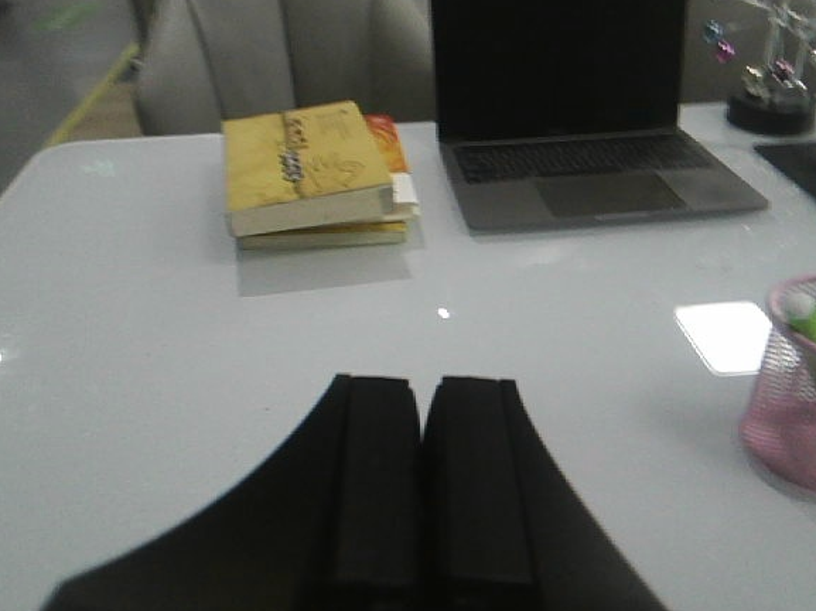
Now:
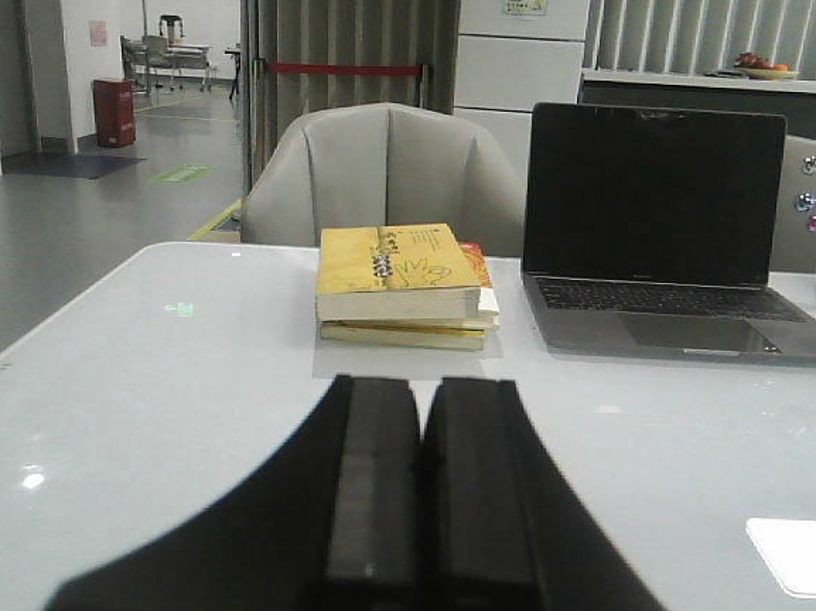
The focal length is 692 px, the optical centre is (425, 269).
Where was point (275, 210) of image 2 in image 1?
[168, 87]
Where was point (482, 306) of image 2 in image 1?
[400, 197]
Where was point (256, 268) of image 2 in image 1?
[160, 167]
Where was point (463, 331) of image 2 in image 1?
[383, 225]
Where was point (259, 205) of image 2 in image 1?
[150, 84]
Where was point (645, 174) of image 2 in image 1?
[555, 24]
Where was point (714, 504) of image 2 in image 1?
[623, 382]
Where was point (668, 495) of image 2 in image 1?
[582, 380]
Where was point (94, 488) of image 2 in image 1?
[34, 458]
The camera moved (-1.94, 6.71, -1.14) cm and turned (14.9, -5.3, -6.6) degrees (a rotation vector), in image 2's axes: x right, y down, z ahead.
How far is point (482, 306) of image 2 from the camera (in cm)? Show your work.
In image 1: (400, 197)
Lens distortion: small
Corrected for the turn = (400, 197) rotated by (-14.9, 5.3, 6.6) degrees = (462, 379)
Disparity in y = 379 − 306 = 73 px
Pixels from centre = 379 − 269 = 110 px
Depth = (focal length × move down − pixels from centre × move ahead) ÷ disparity = (692 × 6.71 − 110 × (-1.14)) ÷ 73 = (4643.32 − (-125.4)) ÷ 73 = 4768.72 ÷ 73 = 65.3 cm
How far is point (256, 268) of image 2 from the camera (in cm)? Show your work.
In image 1: (160, 167)
Lens distortion: small
Corrected for the turn = (160, 167) rotated by (-14.9, 5.3, 6.6) degrees = (236, 323)
Disparity in y = 323 − 268 = 55 px
Pixels from centre = 323 − 269 = 54 px
Depth = (focal length × move down − pixels from centre × move ahead) ÷ disparity = (692 × 6.71 − 54 × (-1.14)) ÷ 55 = (4643.32 − (-61.56)) ÷ 55 = 4704.88 ÷ 55 = 85.5 cm
